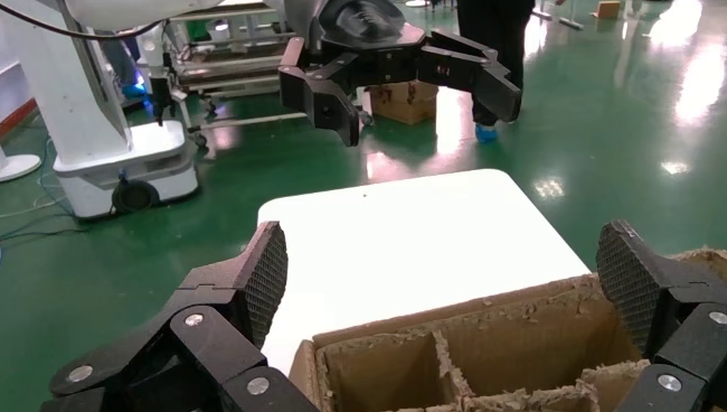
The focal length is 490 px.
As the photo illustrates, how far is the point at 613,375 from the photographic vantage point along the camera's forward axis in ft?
1.100

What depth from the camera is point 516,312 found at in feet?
1.300

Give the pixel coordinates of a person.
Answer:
[506, 2]

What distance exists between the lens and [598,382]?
33.4 centimetres

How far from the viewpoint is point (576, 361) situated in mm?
433

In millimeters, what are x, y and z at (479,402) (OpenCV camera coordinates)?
(79, 133, 323)

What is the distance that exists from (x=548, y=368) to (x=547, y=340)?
0.033 metres

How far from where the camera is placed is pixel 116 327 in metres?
1.904

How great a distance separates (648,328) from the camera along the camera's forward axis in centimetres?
11.3

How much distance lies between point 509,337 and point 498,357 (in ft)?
0.073

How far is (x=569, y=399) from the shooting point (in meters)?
0.320

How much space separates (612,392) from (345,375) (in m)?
0.204

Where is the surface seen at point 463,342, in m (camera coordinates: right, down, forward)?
(0.084, 0.113, 0.400)

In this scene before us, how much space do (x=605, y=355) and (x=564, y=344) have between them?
53 mm

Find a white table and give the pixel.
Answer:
(412, 239)

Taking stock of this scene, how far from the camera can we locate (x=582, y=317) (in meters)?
0.412
